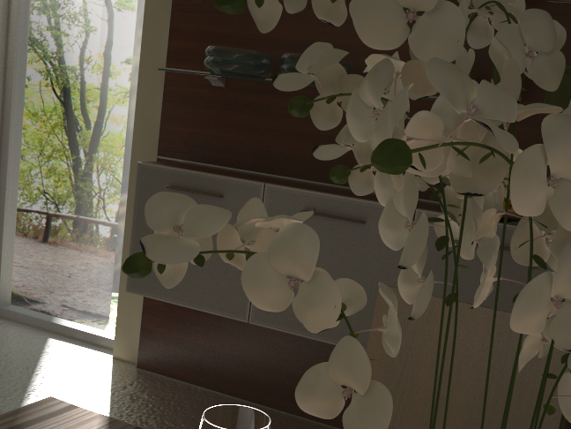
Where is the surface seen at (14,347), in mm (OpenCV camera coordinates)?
(-1361, 667, 3920)

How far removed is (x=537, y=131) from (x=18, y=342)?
8.96ft

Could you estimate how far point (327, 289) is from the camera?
34 cm

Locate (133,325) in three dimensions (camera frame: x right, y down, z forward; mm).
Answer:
(-754, 549, 3868)

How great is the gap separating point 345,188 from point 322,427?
1.04m

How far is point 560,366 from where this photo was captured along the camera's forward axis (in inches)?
50.4

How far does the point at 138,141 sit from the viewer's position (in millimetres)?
3790

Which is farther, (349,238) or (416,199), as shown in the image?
(349,238)

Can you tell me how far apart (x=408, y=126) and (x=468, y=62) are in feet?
0.25

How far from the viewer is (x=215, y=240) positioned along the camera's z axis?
125 inches

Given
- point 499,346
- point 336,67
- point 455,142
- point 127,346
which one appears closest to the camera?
point 455,142

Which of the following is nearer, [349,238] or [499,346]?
[499,346]

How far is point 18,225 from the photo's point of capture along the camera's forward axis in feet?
14.2

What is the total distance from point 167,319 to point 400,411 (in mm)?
2486

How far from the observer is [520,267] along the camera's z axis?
265 cm

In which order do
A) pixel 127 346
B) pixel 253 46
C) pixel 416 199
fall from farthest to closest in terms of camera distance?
pixel 127 346 > pixel 253 46 > pixel 416 199

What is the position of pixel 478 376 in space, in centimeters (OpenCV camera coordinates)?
(33, 28, 133)

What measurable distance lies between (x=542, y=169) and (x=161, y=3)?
3587mm

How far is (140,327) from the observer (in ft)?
12.5

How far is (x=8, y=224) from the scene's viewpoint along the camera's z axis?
4.35 meters

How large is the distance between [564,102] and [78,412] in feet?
7.32

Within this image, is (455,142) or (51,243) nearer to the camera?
(455,142)

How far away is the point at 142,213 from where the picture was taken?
10.9 feet
